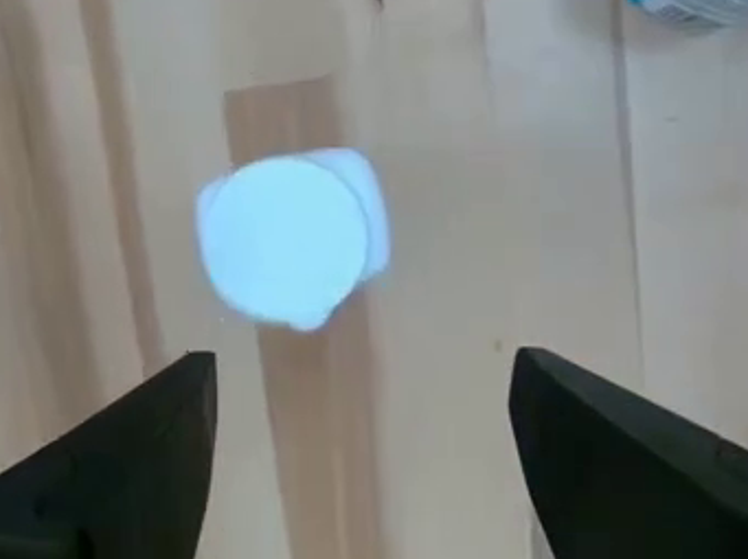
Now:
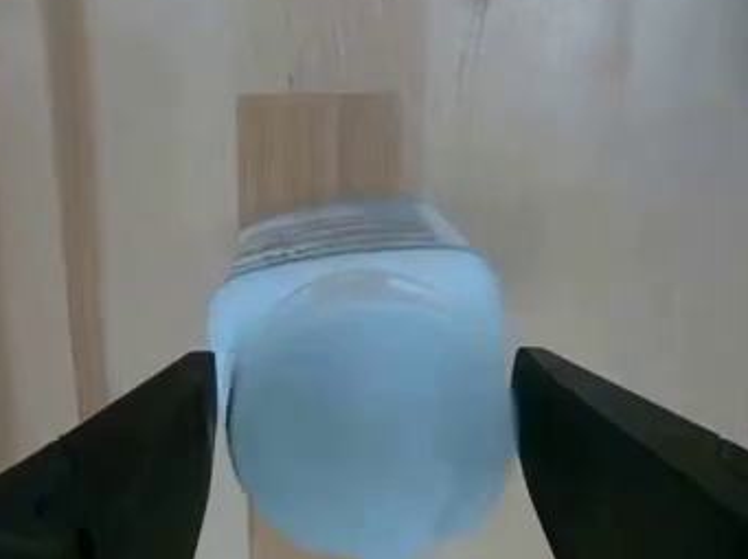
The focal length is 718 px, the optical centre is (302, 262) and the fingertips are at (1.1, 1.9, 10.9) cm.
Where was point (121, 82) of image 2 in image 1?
[144, 93]
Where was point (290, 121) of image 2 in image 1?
[261, 107]
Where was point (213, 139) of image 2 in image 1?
[210, 126]
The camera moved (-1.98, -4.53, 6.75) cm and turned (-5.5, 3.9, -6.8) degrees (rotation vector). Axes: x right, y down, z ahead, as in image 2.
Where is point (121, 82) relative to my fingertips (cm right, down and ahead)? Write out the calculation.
Same point in image 1: (144, 93)
Lens distortion: small
Without the rotation = (144, 93) rotated by (5.5, -3.9, 6.8) degrees = (113, -7)
Disparity in y = -7 - 82 = -89 px
Pixels from centre = -7 - 262 = -269 px
Depth = (focal length * move down - pixels from centre * move ahead) / disparity = (718 * (-4.53) - (-269) * 6.75) / (-89) = (-3252.54 - (-1815.75)) / (-89) = -1436.79 / (-89) = 16.1 cm
Right of the camera = (x - centre x) * depth / focal length = (121 - 302) * 16.1 / 718 = -4.1 cm
Down from the camera = (y - centre y) * depth / focal length = (82 - 262) * 16.1 / 718 = -4.0 cm
From the fingertips = (right, down, depth) - fingertips = (-4.1, -4.0, 16.1) - (1.1, 1.9, 10.9) = (-5.2, -5.9, 5.2) cm
Is that point where the fingertips would close? no
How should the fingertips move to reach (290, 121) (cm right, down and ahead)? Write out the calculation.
Same point in image 1: (261, 107)
Lens distortion: small
Without the rotation = (261, 107) rotated by (5.5, -3.9, 6.8) degrees = (234, 25)
Disparity in y = 25 - 121 = -96 px
Pixels from centre = 25 - 262 = -237 px
Depth = (focal length * move down - pixels from centre * move ahead) / disparity = (718 * (-4.53) - (-237) * 6.75) / (-96) = (-3252.54 - (-1599.75)) / (-96) = -1652.79 / (-96) = 17.2 cm
Right of the camera = (x - centre x) * depth / focal length = (290 - 302) * 17.2 / 718 = -0.3 cm
Down from the camera = (y - centre y) * depth / focal length = (121 - 262) * 17.2 / 718 = -3.4 cm
From the fingertips = (right, down, depth) - fingertips = (-0.3, -3.4, 17.2) - (1.1, 1.9, 10.9) = (-1.4, -5.3, 6.3) cm
Is that point where the fingertips would close? no
